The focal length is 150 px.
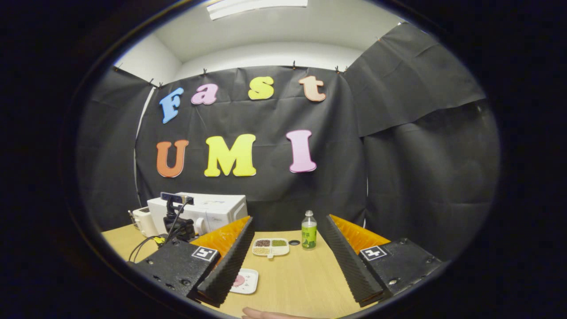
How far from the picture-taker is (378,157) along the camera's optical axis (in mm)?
692

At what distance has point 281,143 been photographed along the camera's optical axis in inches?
33.45

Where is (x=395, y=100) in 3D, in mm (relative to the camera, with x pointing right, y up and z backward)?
(595, 375, -515)

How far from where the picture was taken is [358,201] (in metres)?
0.794

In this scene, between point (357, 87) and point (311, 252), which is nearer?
point (311, 252)

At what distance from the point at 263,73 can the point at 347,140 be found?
0.853m

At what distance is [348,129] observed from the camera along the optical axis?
2.824 ft

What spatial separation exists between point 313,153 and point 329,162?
11.8cm

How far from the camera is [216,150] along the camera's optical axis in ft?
2.670

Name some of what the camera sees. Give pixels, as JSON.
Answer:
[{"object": "food plate", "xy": [246, 280]}, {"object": "light wooden table", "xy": [301, 279]}, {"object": "lit panel", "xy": [256, 5]}]

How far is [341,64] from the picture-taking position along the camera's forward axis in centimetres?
105.6

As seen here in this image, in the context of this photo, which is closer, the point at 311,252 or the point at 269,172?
the point at 311,252

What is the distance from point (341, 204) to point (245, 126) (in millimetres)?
821

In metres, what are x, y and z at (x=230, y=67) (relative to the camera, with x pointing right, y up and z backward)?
(-0.466, 0.915, -0.883)

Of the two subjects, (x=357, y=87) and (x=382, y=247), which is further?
(x=357, y=87)

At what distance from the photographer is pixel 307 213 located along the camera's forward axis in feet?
1.636

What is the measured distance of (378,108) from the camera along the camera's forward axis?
655 millimetres

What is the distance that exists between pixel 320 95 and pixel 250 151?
0.662 m
